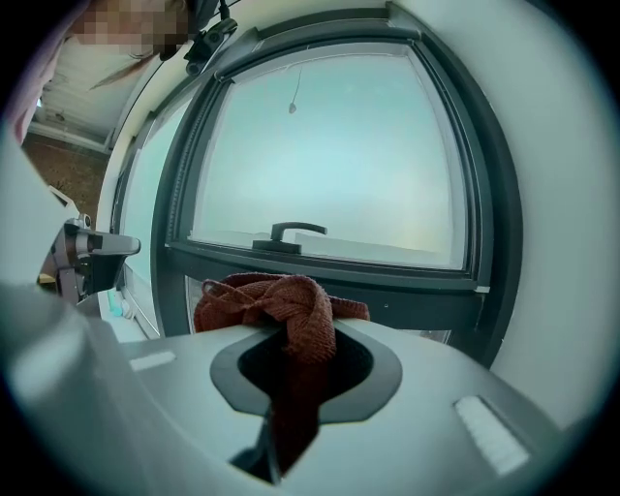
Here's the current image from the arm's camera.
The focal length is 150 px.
* **the surface at x=330, y=161 camera depth (millimetres):** 315
* **estimated 3D distance, the surface at x=251, y=248 to the surface at x=275, y=227 (millimetres):** 78
* **the surface at x=251, y=248 depth from viewpoint (millimetres):** 325
* **the surface at x=206, y=171 camera range (millimetres):** 445
* **measured distance the surface at x=330, y=161 to the surface at x=177, y=191 (millimetres):** 507
* **the surface at x=310, y=241 distance to camera (millimetres):** 324
* **measured depth of the surface at x=177, y=191 (millimetres):** 387
* **the surface at x=418, y=234 depth estimate (millimetres):** 261
